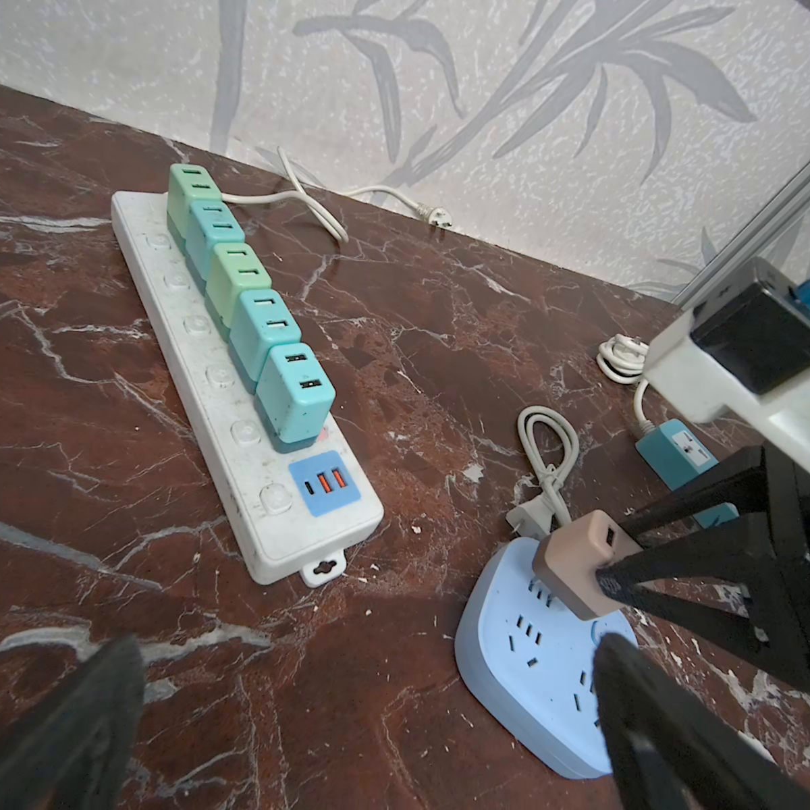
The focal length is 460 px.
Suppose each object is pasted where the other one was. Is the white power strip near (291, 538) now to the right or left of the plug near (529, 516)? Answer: Right.
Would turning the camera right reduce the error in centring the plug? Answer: Yes.
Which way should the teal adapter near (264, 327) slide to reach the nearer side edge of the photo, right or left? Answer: Left.
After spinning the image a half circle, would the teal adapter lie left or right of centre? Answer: Right.
